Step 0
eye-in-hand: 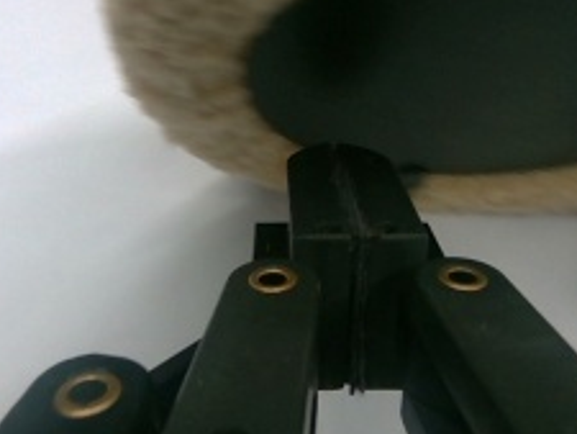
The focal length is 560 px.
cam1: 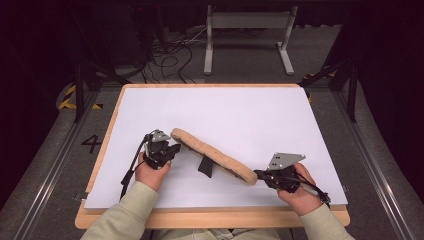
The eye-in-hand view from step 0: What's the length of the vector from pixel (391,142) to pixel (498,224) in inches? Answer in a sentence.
Taking depth into account, pixel (391,142) and pixel (498,224) are 2.3 inches apart.
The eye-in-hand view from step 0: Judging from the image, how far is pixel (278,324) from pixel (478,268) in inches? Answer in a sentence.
The segment joining pixel (278,324) and pixel (478,268) has a length of 1.2 inches.
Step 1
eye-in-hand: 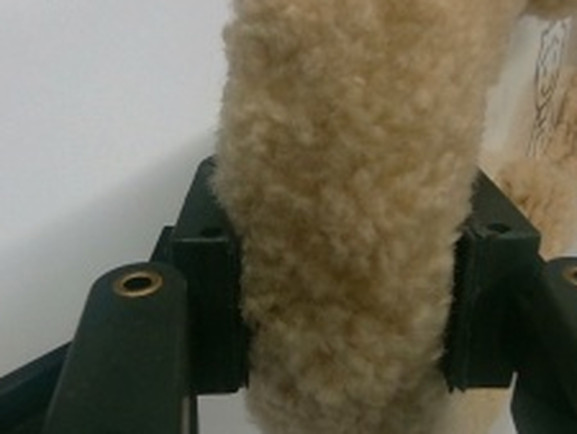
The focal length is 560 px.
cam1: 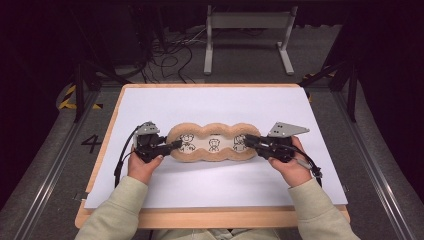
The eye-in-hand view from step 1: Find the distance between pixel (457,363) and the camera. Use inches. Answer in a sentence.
Pixel (457,363) lies at roughly 3.4 inches from the camera.
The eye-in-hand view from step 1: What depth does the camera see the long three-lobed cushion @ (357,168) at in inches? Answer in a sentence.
The long three-lobed cushion @ (357,168) appears at a camera distance of 3.1 inches.
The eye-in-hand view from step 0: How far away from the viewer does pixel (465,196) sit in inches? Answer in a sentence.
Pixel (465,196) appears at a camera distance of 5.3 inches.
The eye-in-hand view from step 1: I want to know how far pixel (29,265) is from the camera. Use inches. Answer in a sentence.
The depth of pixel (29,265) is 6.7 inches.
